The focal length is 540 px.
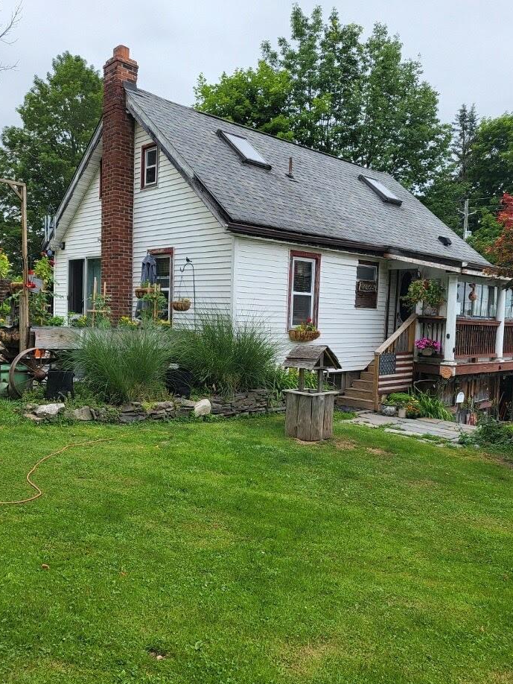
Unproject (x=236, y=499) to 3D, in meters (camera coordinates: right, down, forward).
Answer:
(-0.18, 1.43, 4.84)

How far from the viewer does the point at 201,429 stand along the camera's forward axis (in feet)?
25.4

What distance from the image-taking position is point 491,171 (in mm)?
36543

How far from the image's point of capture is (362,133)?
27.6 m

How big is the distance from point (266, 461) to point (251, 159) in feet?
28.3

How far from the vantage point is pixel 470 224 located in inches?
1544

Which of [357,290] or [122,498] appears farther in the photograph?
[357,290]

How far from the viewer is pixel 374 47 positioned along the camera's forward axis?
27.9m

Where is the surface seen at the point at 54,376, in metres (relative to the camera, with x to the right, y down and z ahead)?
(-3.00, 0.52, 8.04)

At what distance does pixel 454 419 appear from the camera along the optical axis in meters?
12.0

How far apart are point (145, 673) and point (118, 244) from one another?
37.0 ft

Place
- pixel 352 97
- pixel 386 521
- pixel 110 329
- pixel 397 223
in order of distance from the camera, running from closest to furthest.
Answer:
pixel 386 521 → pixel 110 329 → pixel 397 223 → pixel 352 97

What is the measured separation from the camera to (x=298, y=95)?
92.1ft

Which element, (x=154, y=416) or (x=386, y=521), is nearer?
(x=386, y=521)

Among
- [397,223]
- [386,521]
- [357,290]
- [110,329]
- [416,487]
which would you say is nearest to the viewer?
[386,521]

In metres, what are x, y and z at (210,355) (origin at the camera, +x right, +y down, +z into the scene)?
(-0.77, 0.24, 9.04)

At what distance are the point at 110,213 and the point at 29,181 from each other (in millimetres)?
20041

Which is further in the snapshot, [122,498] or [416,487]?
[416,487]

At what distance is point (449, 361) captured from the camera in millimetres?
12562

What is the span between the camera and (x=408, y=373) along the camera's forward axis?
41.7 feet

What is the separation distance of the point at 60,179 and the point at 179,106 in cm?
1920

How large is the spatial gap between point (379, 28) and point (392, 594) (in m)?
31.0

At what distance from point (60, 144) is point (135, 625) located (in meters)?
32.9
